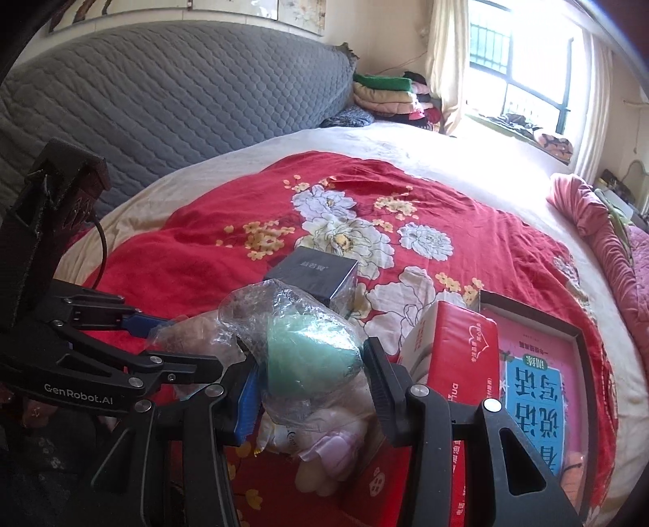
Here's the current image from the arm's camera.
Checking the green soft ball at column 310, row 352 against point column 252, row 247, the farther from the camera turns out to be point column 252, row 247.
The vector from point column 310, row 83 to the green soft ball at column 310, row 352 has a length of 143 cm.
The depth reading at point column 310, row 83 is 105 cm.
